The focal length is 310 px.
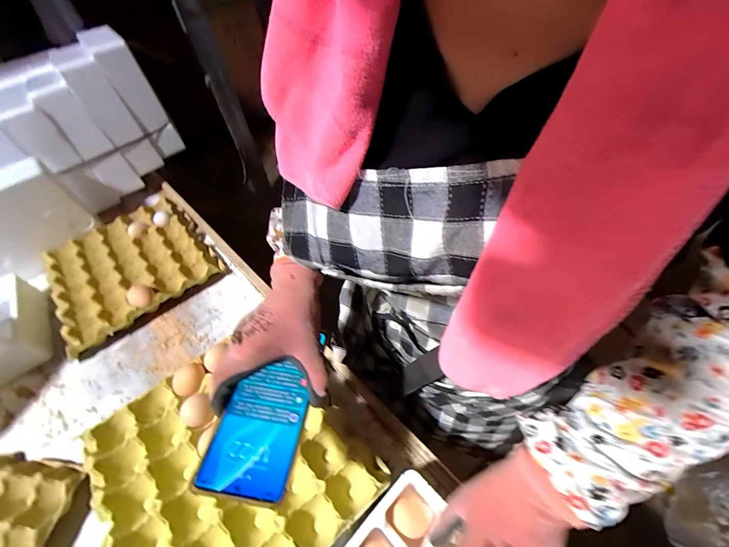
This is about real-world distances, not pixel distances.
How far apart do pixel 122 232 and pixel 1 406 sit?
39.3 centimetres

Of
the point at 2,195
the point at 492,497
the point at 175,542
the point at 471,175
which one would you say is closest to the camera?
the point at 471,175

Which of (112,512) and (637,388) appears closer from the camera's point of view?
(637,388)

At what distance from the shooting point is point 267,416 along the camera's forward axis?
28.1 centimetres

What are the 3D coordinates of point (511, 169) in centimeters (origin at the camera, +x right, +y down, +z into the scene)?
(7.4, -5.2, 15.7)

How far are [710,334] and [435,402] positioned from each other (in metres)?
0.335

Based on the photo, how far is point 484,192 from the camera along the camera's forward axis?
0.166m

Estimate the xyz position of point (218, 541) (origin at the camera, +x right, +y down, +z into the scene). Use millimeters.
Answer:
(-165, 303, 352)

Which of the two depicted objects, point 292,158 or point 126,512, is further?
point 126,512

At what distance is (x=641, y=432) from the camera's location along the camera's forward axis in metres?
0.225

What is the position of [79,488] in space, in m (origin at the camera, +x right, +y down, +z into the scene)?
(-0.373, 0.281, 0.408)

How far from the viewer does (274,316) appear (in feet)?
0.949

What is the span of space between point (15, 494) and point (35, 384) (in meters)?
0.183

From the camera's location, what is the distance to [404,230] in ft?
0.677

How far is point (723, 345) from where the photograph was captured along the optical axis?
0.676 feet

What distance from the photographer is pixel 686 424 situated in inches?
8.42

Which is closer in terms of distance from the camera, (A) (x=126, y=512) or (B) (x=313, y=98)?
(B) (x=313, y=98)

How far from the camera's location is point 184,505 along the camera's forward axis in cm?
35.7

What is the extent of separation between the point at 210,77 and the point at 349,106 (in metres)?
1.821

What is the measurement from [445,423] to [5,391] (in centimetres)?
74.4

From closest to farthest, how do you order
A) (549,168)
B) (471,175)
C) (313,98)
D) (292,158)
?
(549,168)
(471,175)
(313,98)
(292,158)

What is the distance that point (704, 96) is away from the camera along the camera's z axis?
3.75 inches

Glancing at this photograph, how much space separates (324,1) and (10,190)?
74.1cm
